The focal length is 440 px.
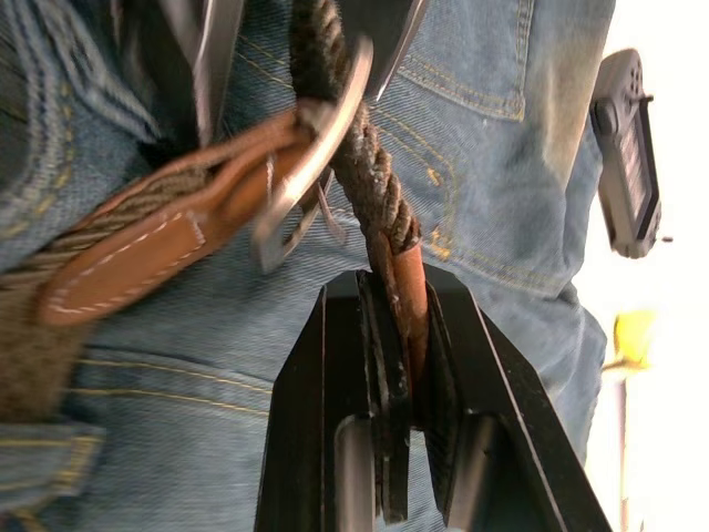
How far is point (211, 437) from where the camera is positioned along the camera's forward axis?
114 millimetres

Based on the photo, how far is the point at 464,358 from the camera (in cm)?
6.3

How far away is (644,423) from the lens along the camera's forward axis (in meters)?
0.383

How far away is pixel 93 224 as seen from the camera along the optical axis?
0.069 meters

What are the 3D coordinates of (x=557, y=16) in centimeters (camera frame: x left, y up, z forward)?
(-12.0, 14.7, 25.4)

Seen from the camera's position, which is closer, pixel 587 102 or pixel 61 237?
pixel 61 237

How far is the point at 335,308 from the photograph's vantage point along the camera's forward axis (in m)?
0.070

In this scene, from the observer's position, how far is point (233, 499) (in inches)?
4.58

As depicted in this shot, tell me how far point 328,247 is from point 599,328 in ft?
1.063

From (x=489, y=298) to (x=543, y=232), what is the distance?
5.9 centimetres

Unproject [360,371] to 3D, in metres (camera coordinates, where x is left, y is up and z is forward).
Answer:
(-0.001, -0.015, 0.061)

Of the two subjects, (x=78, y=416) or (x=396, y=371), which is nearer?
(x=396, y=371)

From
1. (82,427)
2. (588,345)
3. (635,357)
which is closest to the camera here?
(82,427)

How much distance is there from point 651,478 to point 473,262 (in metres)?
0.345

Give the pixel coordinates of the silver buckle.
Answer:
(316,155)

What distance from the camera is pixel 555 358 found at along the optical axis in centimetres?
25.4

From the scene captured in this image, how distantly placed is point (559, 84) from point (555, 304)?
13.2cm

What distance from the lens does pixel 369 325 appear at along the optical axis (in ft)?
0.228
